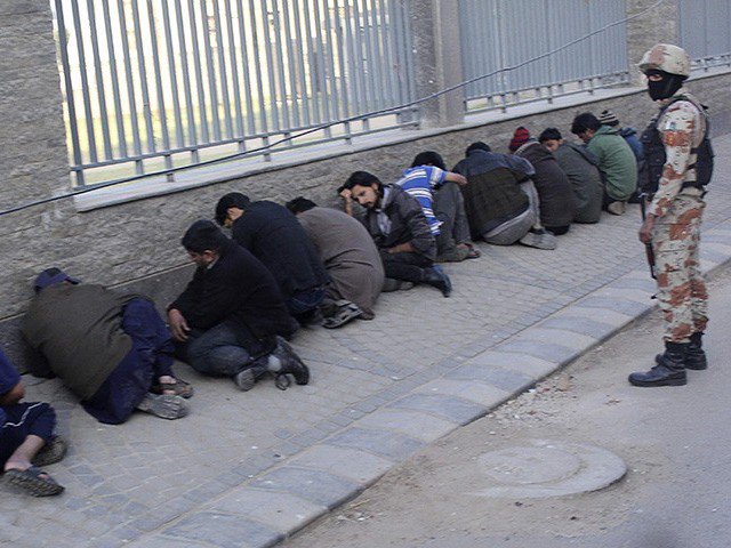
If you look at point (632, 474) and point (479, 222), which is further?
point (479, 222)

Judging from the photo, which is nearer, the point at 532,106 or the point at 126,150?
the point at 126,150

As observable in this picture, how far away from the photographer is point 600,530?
494 cm

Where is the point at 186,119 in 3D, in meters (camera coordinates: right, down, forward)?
(-1.30, -1.12, 8.46)

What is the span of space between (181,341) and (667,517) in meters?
3.34

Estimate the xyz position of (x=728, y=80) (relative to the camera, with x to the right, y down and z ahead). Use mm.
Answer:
(5628, -3004, 18078)

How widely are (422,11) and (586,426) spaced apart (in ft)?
18.7

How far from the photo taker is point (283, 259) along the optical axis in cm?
781

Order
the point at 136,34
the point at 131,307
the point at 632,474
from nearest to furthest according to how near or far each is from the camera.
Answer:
the point at 632,474 → the point at 131,307 → the point at 136,34

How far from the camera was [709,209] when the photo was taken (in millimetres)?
12508

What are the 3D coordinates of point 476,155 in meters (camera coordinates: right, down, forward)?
(1.01, -1.08, 10.59)

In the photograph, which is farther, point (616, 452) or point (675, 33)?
point (675, 33)

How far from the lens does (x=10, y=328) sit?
6816 mm

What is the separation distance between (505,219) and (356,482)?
514 cm

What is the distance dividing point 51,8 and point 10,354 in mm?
2205

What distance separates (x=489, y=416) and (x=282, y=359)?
1.29m

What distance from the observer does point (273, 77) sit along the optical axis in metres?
9.25

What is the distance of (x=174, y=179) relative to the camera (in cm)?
823

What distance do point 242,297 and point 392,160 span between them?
352 centimetres

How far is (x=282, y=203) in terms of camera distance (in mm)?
8906

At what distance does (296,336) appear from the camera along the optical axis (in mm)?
7969

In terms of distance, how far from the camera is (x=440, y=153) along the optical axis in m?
10.9

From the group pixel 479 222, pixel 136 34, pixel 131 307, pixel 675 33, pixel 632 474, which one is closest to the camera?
pixel 632 474
